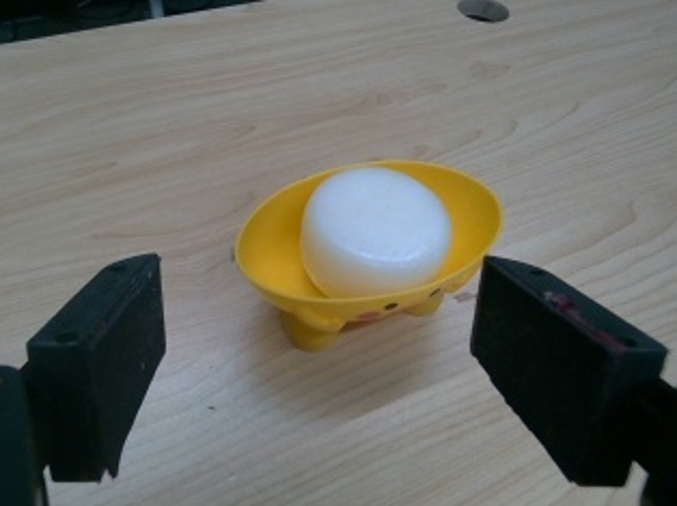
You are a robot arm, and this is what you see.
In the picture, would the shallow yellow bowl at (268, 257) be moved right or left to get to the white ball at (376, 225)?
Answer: right
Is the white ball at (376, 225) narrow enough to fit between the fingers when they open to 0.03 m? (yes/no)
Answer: No.
